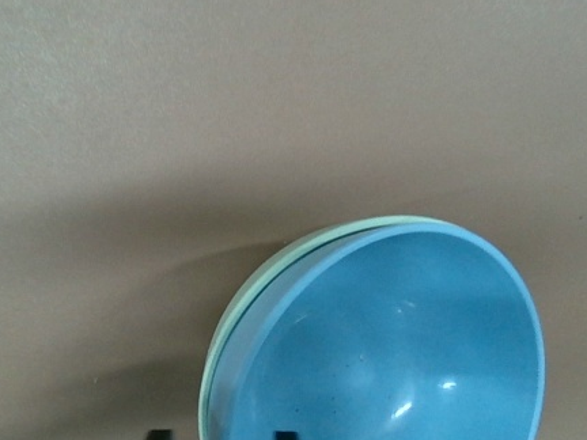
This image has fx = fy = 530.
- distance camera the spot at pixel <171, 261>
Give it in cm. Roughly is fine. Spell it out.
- Twenty-one centimetres.
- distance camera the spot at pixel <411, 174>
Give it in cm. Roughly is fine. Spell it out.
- Twenty-four centimetres.
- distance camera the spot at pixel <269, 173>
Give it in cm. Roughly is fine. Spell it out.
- Twenty-two centimetres.
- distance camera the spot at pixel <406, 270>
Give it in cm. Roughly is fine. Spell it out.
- Twenty-one centimetres.
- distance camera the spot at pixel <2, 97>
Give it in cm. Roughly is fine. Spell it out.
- Nineteen centimetres.
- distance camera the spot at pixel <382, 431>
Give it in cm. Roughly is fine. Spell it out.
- Twenty-three centimetres.
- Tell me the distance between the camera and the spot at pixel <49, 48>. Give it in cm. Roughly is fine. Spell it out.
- Nineteen centimetres.
